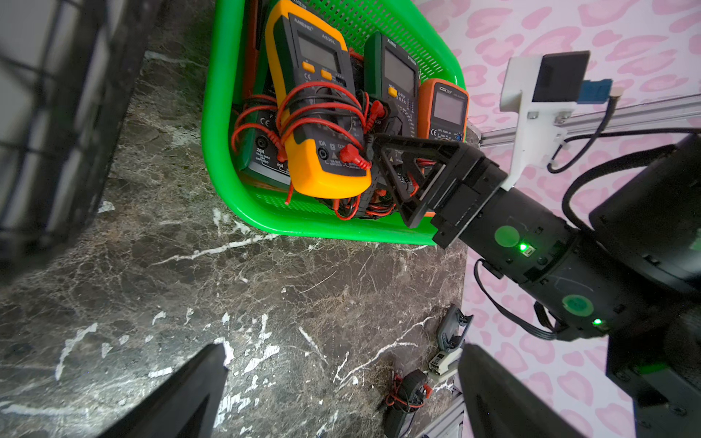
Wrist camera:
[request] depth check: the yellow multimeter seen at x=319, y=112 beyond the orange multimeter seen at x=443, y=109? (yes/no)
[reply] no
